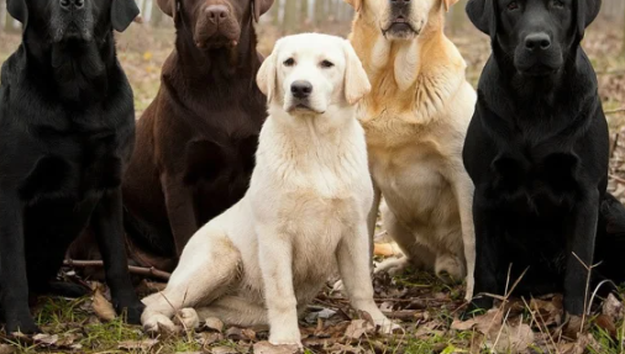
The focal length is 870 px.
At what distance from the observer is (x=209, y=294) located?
3971 mm

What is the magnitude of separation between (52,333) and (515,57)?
2346 mm

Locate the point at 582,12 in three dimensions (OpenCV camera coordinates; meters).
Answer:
(1.14, -0.69, 3.70)

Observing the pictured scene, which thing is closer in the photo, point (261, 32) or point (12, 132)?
point (12, 132)

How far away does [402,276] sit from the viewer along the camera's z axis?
4.89 meters

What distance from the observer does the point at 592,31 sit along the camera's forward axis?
2209 centimetres

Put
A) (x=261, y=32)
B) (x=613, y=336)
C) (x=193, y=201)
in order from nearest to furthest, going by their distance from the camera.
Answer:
(x=613, y=336), (x=193, y=201), (x=261, y=32)

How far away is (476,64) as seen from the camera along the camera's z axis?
13.2 meters

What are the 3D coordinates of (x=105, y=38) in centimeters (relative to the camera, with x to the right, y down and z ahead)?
(-93, -62, 389)

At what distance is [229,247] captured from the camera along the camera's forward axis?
3.96m

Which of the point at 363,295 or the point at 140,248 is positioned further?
the point at 140,248

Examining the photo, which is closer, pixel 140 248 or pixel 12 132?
pixel 12 132

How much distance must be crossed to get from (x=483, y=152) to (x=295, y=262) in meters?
0.95

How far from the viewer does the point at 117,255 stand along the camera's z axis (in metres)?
4.08

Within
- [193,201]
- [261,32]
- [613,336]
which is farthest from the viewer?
[261,32]

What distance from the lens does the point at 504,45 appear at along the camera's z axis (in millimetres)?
3794

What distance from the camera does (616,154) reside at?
6935mm

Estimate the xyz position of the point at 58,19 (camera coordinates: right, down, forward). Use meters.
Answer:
(-1.07, -0.66, 3.65)

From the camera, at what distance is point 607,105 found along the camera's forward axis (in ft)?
30.4

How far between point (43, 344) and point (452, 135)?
6.99 feet

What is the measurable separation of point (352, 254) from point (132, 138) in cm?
114

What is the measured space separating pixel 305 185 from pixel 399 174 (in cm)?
86

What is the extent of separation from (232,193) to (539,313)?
5.63ft
